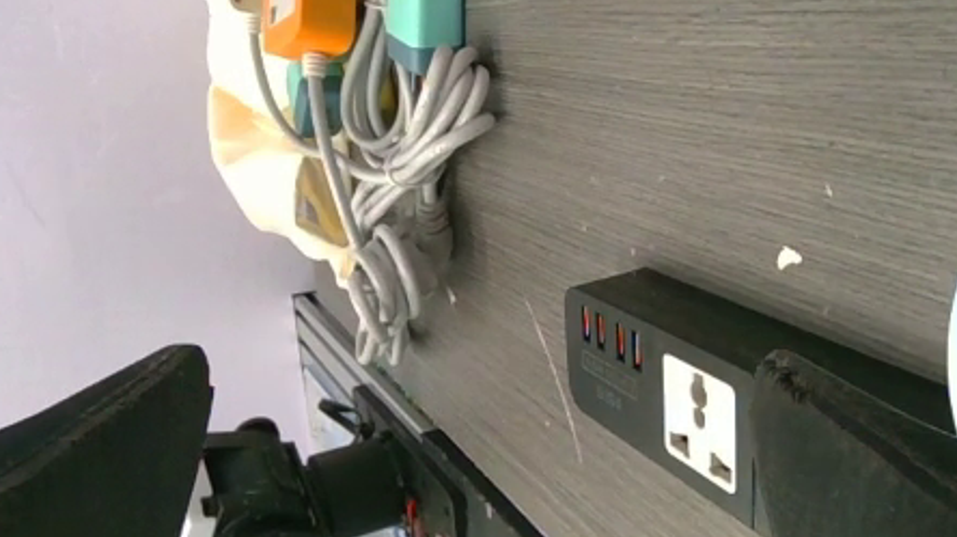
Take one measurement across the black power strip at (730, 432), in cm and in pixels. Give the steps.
Real size ≈ 5.6 cm
Edge pixels: (706, 496), (775, 320)
Apparent size = √((775 − 706)² + (496 − 320)²) = 189 px
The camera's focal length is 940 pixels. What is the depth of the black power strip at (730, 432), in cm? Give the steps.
Depth = focal length × real size / apparent size = 940 × 5.6 / 189 = 27.9 cm
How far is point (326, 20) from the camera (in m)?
0.476
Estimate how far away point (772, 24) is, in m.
0.260
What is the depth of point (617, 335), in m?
0.310
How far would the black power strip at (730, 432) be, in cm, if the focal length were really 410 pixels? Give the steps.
Depth = focal length × real size / apparent size = 410 × 5.6 / 189 = 12.1 cm
